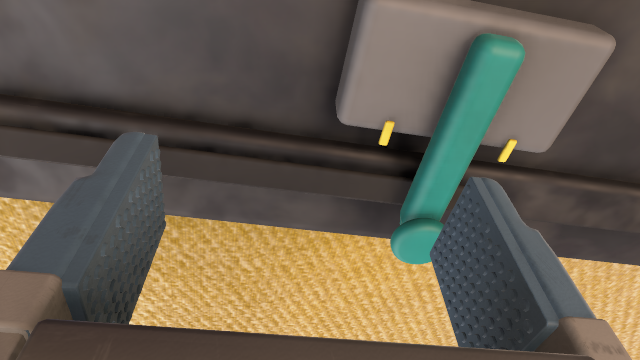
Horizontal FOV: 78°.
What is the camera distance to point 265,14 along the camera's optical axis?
15.8 centimetres

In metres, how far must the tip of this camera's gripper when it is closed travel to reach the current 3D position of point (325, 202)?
0.09

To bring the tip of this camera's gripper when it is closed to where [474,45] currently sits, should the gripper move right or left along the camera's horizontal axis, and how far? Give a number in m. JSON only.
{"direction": "right", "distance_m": 0.058}

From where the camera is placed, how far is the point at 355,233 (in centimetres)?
24.1

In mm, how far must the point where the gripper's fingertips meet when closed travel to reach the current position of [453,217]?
47

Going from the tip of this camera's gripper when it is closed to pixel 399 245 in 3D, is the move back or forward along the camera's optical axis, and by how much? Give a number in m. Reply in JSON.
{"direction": "forward", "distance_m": 0.054}

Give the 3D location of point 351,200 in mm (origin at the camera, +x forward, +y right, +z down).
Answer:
(222, 18, 11)

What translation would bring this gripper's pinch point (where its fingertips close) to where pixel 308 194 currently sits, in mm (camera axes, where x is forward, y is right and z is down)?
(87, -4, 1)

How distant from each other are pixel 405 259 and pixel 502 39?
10.5 centimetres

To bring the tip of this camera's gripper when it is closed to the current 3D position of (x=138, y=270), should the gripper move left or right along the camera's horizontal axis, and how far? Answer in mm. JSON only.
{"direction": "left", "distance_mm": 47}

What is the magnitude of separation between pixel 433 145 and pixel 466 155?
1.4 cm

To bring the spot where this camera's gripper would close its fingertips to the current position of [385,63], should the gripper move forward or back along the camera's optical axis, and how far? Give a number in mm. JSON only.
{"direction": "forward", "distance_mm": 20}

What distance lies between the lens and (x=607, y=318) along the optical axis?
0.39 m

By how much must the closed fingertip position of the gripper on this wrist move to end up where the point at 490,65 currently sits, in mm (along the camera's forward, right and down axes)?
(8, 62, -47)

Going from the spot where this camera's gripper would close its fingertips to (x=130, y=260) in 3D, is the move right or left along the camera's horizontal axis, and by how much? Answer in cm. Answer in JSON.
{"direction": "left", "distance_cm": 4.6}

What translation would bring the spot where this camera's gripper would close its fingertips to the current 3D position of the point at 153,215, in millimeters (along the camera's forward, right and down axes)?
(-15, -46, 3)

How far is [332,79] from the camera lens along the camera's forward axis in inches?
6.93

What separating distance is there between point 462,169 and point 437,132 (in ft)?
0.07

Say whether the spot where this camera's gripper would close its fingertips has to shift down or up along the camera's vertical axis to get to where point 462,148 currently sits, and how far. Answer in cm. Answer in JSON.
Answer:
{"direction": "up", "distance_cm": 2.0}

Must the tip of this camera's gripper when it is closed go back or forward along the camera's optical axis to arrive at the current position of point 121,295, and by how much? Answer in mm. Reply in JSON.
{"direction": "back", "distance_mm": 33}
